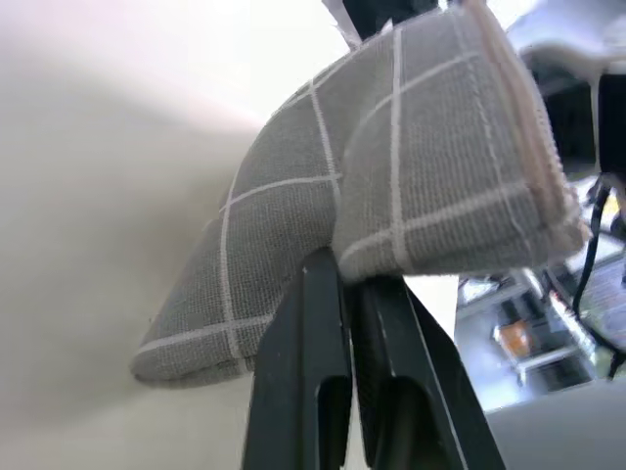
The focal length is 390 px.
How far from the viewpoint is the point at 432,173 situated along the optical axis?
0.226ft

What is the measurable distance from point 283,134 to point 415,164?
71 millimetres

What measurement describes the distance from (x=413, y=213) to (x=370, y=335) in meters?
0.022

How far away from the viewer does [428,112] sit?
7.9 cm

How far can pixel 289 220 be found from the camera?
108mm

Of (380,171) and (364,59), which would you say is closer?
(380,171)

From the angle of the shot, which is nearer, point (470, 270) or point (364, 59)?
point (470, 270)

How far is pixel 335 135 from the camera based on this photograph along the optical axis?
0.118 metres

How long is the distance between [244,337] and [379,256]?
4.6 cm

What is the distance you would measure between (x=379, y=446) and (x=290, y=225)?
6.0cm

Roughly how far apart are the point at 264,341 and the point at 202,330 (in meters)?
0.041

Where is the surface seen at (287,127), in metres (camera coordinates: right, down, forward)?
(-0.009, -0.038, 0.134)

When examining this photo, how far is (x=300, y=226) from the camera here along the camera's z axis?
0.106 meters

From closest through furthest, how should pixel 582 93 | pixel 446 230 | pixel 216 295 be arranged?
pixel 446 230 → pixel 216 295 → pixel 582 93

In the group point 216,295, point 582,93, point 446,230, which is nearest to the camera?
point 446,230

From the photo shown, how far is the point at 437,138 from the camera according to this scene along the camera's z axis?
0.073 meters

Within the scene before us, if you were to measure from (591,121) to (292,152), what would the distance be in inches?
5.61

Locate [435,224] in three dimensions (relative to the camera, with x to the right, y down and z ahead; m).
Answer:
(0.021, -0.002, 0.064)

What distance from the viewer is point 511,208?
0.194 ft

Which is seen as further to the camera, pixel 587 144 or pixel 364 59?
pixel 587 144

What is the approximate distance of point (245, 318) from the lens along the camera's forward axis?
0.324ft

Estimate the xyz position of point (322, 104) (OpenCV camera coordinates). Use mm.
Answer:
(3, -45, 129)

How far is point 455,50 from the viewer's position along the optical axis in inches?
3.38
